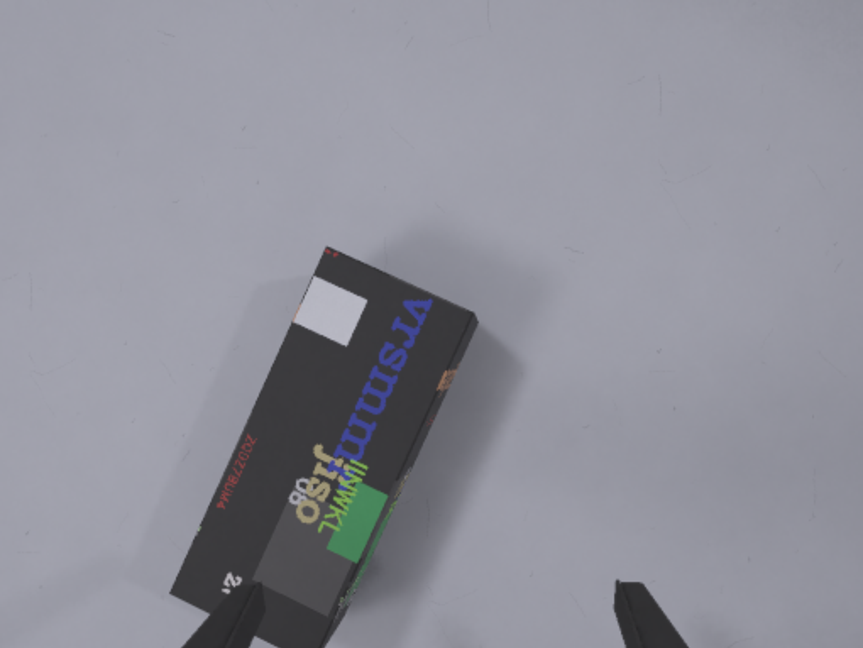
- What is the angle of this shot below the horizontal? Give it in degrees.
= 82
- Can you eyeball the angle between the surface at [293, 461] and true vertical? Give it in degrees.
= 90
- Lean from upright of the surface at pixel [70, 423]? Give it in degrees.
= 90
